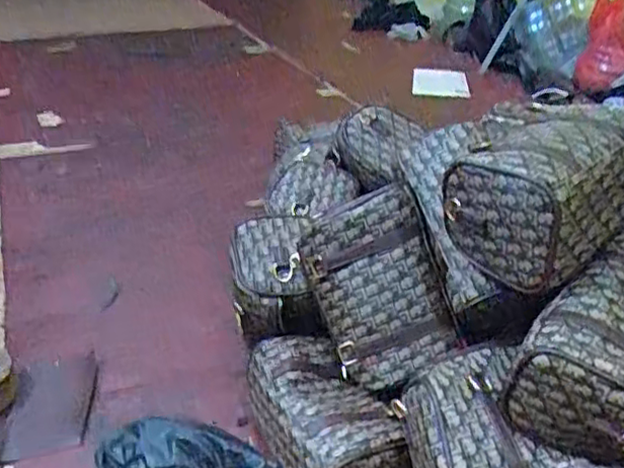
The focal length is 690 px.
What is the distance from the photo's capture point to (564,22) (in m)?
2.46

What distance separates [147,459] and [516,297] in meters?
0.42

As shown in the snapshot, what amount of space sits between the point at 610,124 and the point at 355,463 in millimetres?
449

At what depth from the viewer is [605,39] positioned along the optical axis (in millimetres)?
2368

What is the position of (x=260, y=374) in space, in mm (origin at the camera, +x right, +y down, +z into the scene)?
(-60, 166, 815)

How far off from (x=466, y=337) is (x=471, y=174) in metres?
0.18

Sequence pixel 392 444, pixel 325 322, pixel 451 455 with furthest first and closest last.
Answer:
1. pixel 325 322
2. pixel 392 444
3. pixel 451 455

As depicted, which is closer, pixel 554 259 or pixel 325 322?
pixel 554 259

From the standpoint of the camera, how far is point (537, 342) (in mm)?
587

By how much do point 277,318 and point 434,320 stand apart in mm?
198

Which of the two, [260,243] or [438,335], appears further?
[260,243]

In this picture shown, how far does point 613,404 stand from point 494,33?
7.672 ft

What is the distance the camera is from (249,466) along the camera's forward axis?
2.430 feet

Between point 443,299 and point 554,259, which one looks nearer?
point 554,259

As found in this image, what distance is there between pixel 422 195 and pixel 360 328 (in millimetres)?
168

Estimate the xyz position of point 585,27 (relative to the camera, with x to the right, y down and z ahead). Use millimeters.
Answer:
(965, -729, 2416)

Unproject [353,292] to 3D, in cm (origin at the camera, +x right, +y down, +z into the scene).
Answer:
(4.6, 6.6, 77.5)

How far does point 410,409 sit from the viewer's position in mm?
664

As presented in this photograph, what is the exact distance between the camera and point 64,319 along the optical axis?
3.528ft

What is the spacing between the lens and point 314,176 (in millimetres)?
1025

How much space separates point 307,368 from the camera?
81.9 cm

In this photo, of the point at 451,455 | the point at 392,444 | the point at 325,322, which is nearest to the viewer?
the point at 451,455

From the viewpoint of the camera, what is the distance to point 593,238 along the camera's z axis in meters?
0.65
